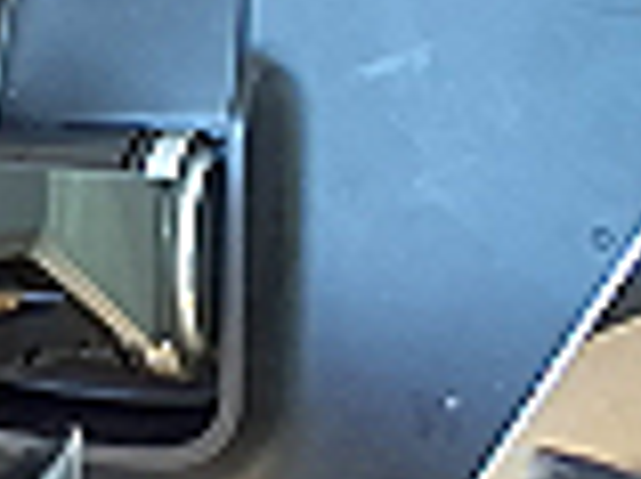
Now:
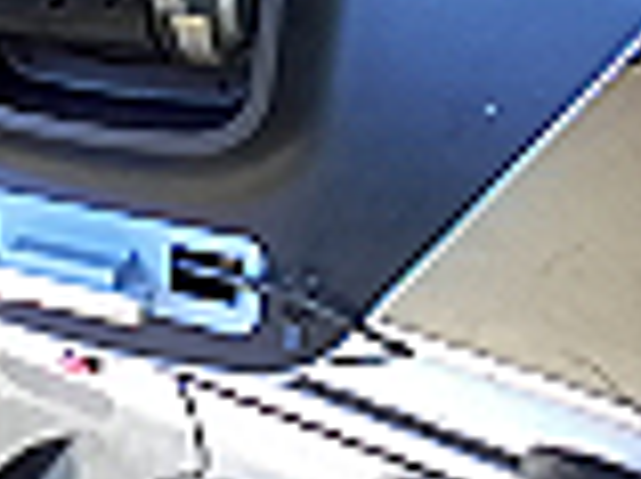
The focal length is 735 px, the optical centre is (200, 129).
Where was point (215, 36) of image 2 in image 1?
[181, 356]
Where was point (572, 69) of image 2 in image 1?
[523, 361]
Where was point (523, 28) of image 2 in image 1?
[470, 325]
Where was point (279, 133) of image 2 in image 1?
[254, 440]
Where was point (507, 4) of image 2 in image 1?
[451, 303]
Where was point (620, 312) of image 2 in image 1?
out of view
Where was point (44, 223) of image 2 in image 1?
out of view
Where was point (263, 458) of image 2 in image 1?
out of view
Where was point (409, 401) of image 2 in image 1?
out of view
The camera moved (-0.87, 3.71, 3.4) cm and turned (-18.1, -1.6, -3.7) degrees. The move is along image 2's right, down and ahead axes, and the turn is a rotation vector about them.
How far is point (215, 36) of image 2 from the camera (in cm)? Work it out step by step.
Same point in image 1: (181, 356)
Lens distortion: small
Corrected for the turn = (181, 356) rotated by (18.1, 1.6, 3.7) degrees = (195, 116)
Disparity in y = 116 - 36 = 80 px
Pixels from centre = 116 - 129 = -13 px
Depth = (focal length · move down - pixels from centre · move ahead) / disparity = (735 · 3.71 - (-13) · 3.4) / 80 = (2726.85 - (-44.2)) / 80 = 2771.05 / 80 = 34.6 cm
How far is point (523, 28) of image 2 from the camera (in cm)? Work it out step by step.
Same point in image 1: (470, 325)
Lens distortion: small
Corrected for the turn = (470, 325) rotated by (18.1, 1.6, 3.7) degrees = (478, 106)
Disparity in y = 106 - 28 = 78 px
Pixels from centre = 106 - 129 = -23 px
Depth = (focal length · move down - pixels from centre · move ahead) / disparity = (735 · 3.71 - (-23) · 3.4) / 78 = (2726.85 - (-78.2)) / 78 = 2805.05 / 78 = 36.0 cm
